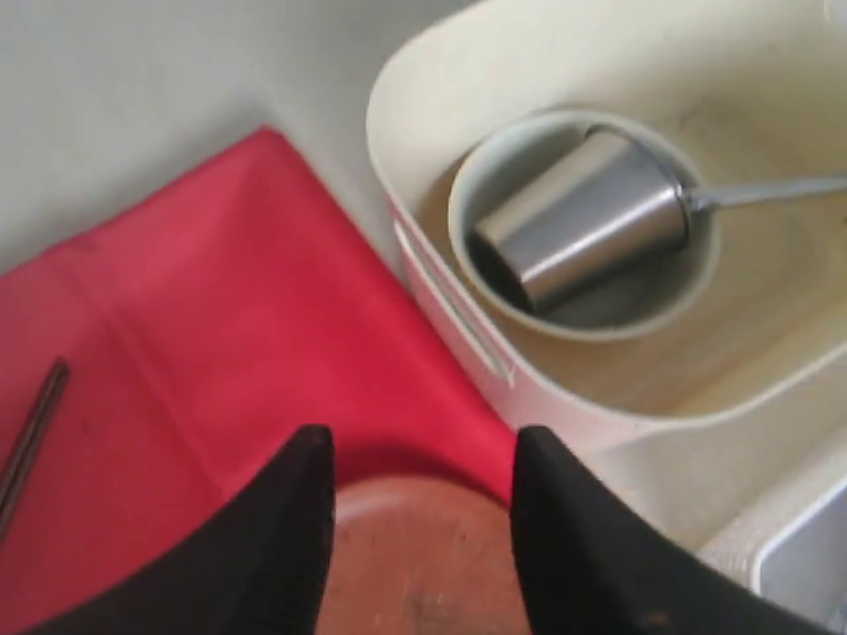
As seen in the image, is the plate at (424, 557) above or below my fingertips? below
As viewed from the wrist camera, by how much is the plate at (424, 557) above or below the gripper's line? 14.8 centimetres down
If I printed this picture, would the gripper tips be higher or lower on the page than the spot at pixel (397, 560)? higher
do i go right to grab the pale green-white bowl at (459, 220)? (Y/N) Y
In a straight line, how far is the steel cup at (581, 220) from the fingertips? about 20.4 centimetres
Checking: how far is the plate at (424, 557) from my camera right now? about 30.2 centimetres
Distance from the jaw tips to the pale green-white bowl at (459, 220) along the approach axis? about 20.8 centimetres
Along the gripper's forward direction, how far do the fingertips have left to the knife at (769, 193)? about 26.3 centimetres
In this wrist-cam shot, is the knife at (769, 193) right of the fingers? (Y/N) Y
